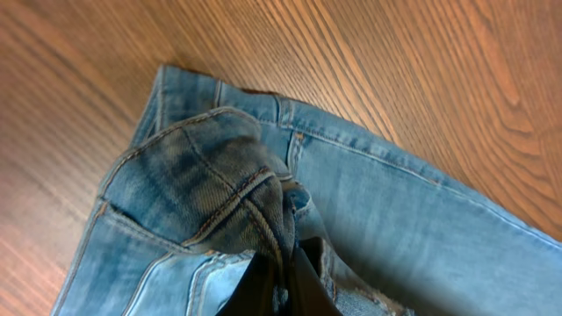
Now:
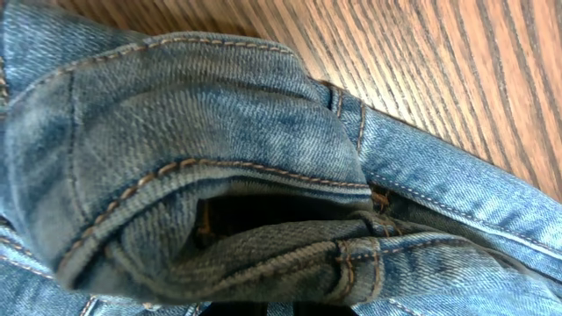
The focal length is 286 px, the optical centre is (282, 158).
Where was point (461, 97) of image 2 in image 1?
[322, 88]
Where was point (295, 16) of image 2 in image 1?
[249, 59]
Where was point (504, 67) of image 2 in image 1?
[338, 74]
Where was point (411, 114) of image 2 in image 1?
[302, 96]
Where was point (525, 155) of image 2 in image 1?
[357, 113]
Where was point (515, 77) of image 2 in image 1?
[344, 79]
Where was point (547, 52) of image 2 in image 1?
[354, 68]
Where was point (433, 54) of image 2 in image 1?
[306, 71]
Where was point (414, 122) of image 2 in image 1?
[303, 99]
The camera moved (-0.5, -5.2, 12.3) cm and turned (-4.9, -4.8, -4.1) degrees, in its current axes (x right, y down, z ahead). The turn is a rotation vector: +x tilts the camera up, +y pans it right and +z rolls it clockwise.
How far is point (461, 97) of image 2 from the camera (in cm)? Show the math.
Same point in image 1: (322, 88)
Lens distortion: small
Corrected for the turn = (322, 88) rotated by (4.9, 4.8, 4.1) degrees = (354, 64)
Shift in x = 354 − 461 = -107 px
Pixels from centre = 354 − 282 = 72 px
Depth = (focal length × move right − pixels from centre × move ahead) ÷ shift = (286 × (-0.5) − 72 × 12.3) ÷ (-107) = (-143 − 885.6) ÷ (-107) = -1028.6 ÷ (-107) = 9.6 cm
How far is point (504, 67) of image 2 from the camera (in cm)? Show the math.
Same point in image 1: (338, 74)
Lens distortion: small
Corrected for the turn = (338, 74) rotated by (4.9, 4.8, 4.1) degrees = (373, 50)
Shift in x = 373 − 504 = -131 px
Pixels from centre = 373 − 282 = 91 px
Depth = (focal length × move right − pixels from centre × move ahead) ÷ shift = (286 × (-0.5) − 91 × 12.3) ÷ (-131) = (-143 − 1119.3) ÷ (-131) = -1262.3 ÷ (-131) = 9.6 cm
